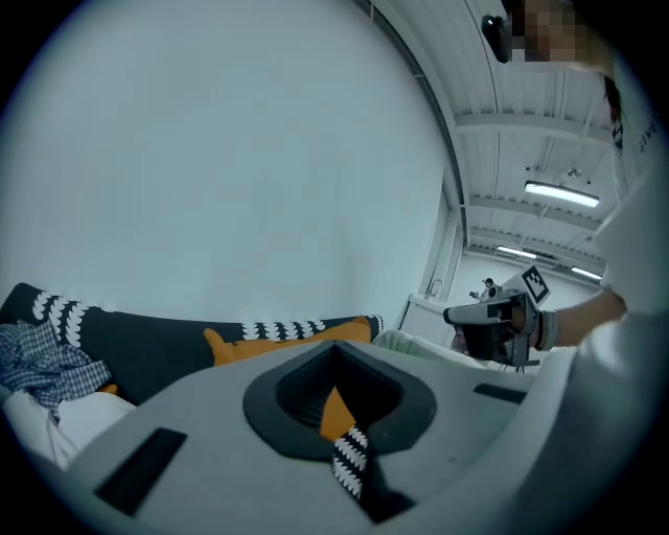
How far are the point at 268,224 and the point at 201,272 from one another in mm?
216

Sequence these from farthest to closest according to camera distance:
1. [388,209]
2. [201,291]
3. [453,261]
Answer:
[453,261] > [388,209] > [201,291]

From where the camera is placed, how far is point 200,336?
28.7 cm

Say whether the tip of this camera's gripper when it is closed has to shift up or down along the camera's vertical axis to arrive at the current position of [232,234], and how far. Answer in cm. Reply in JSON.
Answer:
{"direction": "up", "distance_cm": 13.1}

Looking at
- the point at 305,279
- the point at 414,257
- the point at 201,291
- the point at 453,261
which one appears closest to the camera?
the point at 201,291

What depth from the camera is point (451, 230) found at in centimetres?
259.8

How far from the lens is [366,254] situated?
0.743 metres

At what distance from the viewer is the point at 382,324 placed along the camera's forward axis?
3.054 ft

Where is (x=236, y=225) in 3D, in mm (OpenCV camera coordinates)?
(-248, -102, 360)

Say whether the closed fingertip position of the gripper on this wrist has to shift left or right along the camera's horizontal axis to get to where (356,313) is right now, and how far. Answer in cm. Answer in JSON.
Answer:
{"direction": "right", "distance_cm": 11.3}

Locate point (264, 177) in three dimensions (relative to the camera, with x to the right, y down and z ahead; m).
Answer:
(-0.188, -0.241, 0.378)

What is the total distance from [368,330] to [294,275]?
0.322m

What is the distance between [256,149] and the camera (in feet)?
1.123

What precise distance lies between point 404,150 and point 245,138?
92.0cm

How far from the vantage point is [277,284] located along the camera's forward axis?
0.470 m

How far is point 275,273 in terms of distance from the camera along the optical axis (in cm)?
45.8

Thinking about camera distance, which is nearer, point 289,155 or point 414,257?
point 289,155

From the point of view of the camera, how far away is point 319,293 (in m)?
0.592

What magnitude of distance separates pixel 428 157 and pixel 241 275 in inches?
62.23

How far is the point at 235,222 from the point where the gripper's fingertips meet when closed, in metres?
0.392

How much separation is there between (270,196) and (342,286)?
446 mm

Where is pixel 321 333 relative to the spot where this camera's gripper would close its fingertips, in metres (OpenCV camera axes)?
(-0.045, 0.156, 0.345)

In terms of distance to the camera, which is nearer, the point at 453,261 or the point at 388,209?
the point at 388,209

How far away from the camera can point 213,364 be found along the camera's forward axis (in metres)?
0.283

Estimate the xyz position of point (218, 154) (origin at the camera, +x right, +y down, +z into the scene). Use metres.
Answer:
(-0.279, -0.271, 0.286)

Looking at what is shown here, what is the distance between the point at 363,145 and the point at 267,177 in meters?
0.466

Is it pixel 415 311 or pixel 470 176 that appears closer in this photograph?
pixel 415 311
